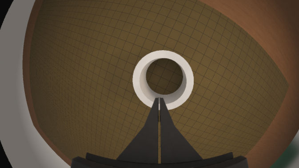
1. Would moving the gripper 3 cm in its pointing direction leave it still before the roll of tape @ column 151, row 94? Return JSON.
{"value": true}
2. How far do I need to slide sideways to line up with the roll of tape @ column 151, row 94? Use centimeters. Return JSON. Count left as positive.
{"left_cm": 1.5}
